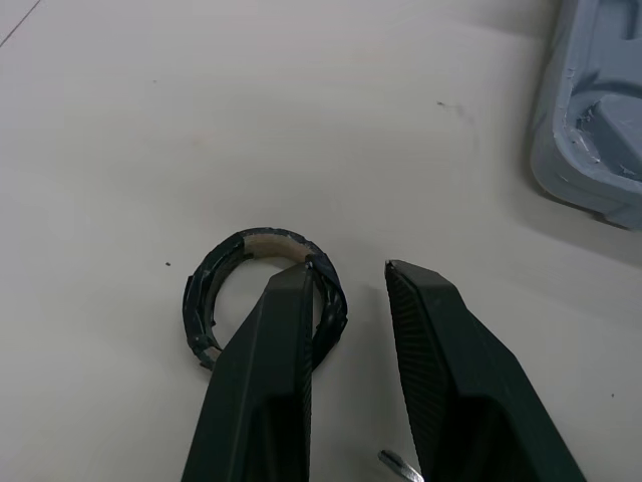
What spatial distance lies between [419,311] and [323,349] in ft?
0.103

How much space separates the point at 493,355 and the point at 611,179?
69 millimetres

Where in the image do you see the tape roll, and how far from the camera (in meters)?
(262,242), 0.105 meters

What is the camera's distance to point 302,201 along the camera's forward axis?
0.387 feet

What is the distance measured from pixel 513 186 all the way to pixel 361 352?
2.82 inches

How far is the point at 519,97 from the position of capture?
0.441 ft

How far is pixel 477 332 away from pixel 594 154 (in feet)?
0.279

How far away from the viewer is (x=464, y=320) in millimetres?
68

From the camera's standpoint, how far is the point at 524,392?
5.9 cm

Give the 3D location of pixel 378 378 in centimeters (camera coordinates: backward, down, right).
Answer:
(-9.3, 3.2, 1.4)

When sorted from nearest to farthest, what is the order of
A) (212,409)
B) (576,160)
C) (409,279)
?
(212,409) → (409,279) → (576,160)

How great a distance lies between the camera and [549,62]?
0.132m

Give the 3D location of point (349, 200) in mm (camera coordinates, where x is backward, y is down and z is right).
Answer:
(-119, -13, 9)

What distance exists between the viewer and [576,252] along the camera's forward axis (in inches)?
4.50

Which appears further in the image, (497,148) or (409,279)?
(497,148)

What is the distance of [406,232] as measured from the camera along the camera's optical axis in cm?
11.5

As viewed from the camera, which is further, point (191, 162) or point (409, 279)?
point (191, 162)

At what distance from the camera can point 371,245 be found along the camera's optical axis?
0.112 meters
